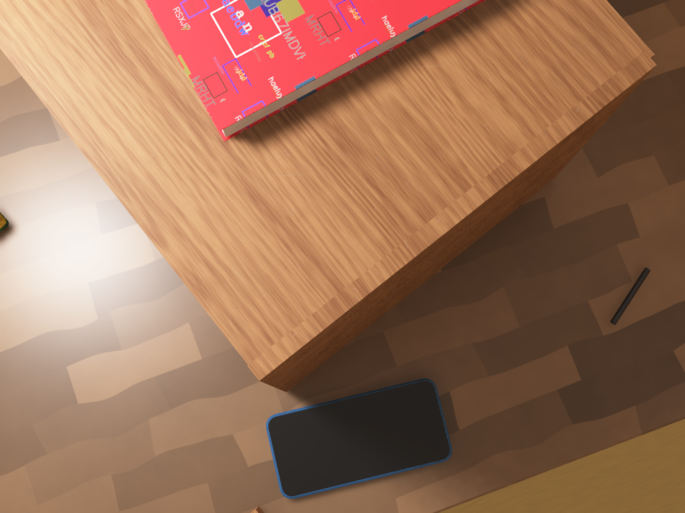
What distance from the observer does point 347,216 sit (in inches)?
22.88

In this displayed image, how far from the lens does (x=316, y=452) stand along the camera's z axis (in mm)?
833

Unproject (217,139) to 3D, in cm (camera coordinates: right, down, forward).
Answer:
(-7.3, -6.8, 58.8)

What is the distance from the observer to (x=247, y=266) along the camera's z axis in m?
0.576

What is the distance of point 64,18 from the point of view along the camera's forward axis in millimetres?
599

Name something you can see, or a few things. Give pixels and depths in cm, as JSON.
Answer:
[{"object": "phone", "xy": [358, 438], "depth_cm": 83.5}]

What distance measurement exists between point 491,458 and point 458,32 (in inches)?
15.35

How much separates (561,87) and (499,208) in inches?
5.73

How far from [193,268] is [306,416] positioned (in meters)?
0.295

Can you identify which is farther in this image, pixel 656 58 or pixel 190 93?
pixel 656 58

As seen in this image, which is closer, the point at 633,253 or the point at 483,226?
the point at 483,226

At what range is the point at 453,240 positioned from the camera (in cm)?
67.6

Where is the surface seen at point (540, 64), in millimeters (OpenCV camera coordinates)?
(117, -113, 595)

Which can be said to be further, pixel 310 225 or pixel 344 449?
pixel 344 449

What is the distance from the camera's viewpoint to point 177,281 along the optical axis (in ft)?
2.831

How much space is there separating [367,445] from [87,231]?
0.300m

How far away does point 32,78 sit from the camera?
0.594 metres

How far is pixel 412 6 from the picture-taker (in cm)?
57.6
